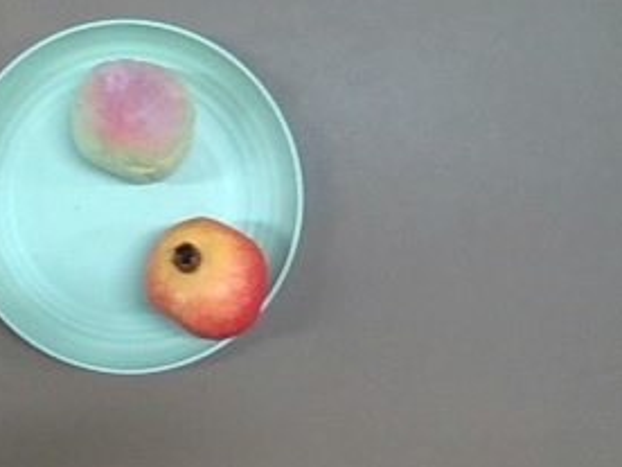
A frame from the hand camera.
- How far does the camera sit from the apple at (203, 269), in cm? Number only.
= 52.5
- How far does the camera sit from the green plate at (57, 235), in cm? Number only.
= 58.6
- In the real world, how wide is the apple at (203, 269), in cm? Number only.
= 7.5
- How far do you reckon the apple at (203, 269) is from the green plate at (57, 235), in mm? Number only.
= 119
